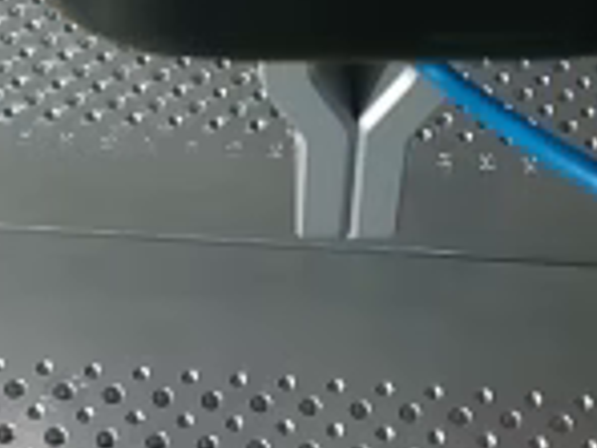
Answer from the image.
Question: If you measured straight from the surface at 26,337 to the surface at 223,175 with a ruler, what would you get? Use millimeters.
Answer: 120 mm.

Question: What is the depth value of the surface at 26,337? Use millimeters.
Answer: 511 mm.

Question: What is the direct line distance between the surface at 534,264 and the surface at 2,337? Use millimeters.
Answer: 232 mm.

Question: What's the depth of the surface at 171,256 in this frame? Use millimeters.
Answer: 538 mm.

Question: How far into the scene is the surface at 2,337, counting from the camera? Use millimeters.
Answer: 510 mm.

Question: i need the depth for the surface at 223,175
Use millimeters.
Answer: 567 mm.

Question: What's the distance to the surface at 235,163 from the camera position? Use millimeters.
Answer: 572 mm.

